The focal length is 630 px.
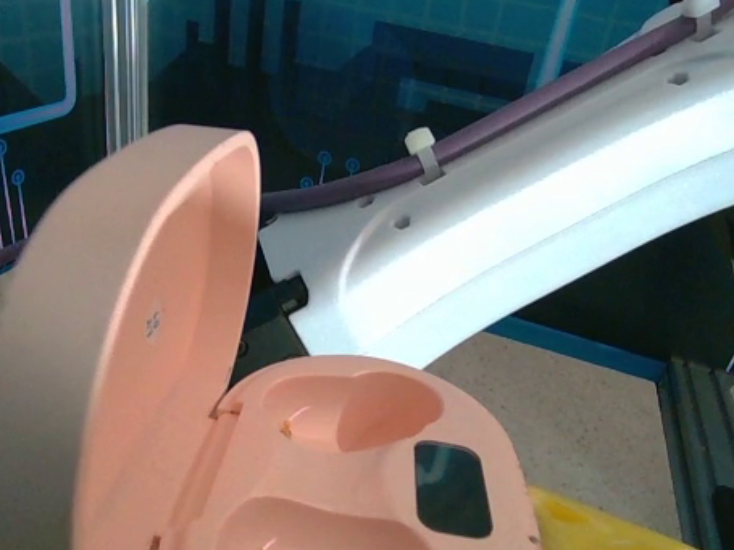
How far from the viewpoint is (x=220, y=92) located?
2.540 ft

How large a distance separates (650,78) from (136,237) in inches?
7.14

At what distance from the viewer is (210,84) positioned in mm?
772

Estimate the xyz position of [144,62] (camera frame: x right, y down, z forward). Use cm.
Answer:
(-27.8, -26.5, 77.7)

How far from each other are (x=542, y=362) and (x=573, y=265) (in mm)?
511

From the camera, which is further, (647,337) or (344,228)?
(647,337)

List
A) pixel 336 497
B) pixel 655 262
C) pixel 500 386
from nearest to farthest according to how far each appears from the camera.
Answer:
1. pixel 336 497
2. pixel 500 386
3. pixel 655 262

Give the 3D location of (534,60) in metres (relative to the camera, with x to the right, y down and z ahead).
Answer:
(0.172, -0.220, 0.653)

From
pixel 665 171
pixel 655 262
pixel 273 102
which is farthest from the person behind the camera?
pixel 273 102

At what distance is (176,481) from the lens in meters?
0.079

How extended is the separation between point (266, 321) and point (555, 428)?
0.486m

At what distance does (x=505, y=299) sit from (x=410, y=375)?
0.106 m

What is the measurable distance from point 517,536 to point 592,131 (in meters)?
0.142

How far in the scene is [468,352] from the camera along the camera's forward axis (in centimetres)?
68.0

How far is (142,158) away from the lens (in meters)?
0.073

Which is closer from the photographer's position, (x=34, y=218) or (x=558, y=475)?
(x=558, y=475)

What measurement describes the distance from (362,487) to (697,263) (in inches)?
27.71

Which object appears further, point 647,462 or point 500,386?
point 500,386

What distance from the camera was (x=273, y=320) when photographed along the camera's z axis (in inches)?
6.74

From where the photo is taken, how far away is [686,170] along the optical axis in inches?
7.56

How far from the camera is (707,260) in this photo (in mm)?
678

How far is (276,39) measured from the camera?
0.724 metres

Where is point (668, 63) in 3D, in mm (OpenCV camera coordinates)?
(93, -65, 196)
